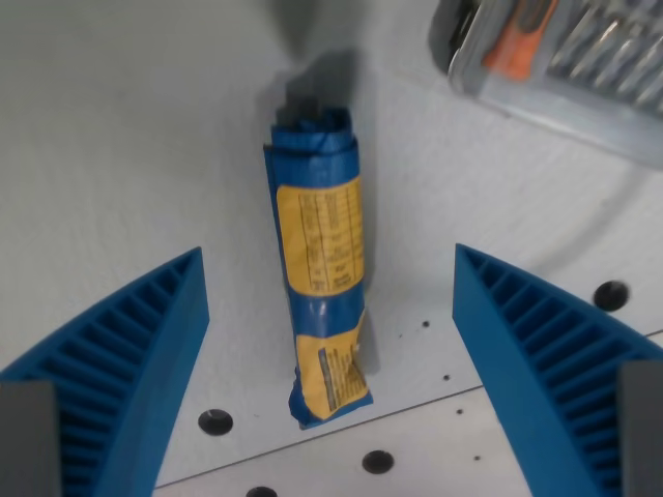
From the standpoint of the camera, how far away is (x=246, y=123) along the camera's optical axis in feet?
0.853

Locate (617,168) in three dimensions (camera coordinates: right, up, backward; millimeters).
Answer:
(124, 38, -276)

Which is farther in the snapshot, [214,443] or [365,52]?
[214,443]

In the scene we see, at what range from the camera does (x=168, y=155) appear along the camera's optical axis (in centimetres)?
26.5

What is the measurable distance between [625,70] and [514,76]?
0.043m

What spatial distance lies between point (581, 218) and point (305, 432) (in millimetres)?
180

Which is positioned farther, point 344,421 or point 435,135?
point 344,421

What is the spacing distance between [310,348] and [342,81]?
0.116 m

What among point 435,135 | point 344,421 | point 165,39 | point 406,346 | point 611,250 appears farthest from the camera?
point 344,421

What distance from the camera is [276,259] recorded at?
0.290 metres

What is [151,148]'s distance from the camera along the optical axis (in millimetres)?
263

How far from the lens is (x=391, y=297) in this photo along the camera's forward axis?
0.993 ft

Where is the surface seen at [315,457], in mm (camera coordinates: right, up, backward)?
(-11, -113, -350)

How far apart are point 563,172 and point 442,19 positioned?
8.6 cm

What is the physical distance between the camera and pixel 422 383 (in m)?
0.328

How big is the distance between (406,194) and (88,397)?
19.6 cm

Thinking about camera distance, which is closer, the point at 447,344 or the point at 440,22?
the point at 440,22

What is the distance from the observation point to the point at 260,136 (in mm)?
263

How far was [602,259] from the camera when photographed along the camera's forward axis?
297 mm

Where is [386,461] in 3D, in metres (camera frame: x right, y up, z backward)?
(0.029, -0.116, -0.354)

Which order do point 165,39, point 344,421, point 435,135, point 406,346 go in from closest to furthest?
1. point 165,39
2. point 435,135
3. point 406,346
4. point 344,421

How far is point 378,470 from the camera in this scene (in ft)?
1.171
